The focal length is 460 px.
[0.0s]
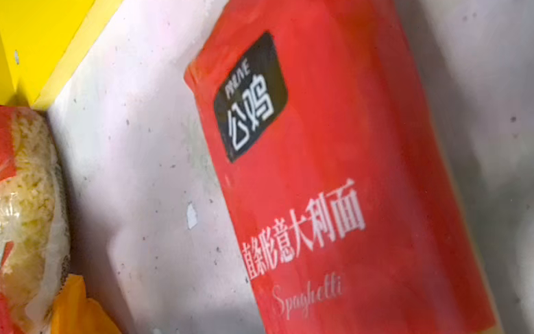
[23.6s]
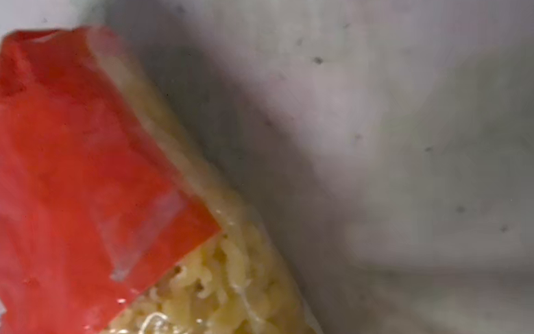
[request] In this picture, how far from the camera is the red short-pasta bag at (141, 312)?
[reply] I'd say 4.3 inches.
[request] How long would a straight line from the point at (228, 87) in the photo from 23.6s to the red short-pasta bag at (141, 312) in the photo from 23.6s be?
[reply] Around 2.5 inches.
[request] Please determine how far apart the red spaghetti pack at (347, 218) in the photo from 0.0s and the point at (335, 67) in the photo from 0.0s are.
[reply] About 1.4 inches.
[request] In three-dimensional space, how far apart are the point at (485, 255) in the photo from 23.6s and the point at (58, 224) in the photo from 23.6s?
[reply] Approximately 4.1 inches.
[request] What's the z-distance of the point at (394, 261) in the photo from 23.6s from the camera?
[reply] The depth is 4.6 inches.
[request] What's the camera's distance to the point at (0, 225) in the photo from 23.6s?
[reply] It's roughly 5.2 inches from the lens.
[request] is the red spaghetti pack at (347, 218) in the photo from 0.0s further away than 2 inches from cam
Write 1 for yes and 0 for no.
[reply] 1
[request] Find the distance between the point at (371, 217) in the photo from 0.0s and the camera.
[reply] 4.4 inches.
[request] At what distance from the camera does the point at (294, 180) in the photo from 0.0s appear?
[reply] 5.1 inches from the camera.
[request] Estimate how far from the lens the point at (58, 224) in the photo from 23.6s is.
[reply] Roughly 4.8 inches from the viewpoint.
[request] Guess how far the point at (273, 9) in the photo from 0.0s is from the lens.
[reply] It's roughly 5.3 inches from the lens.
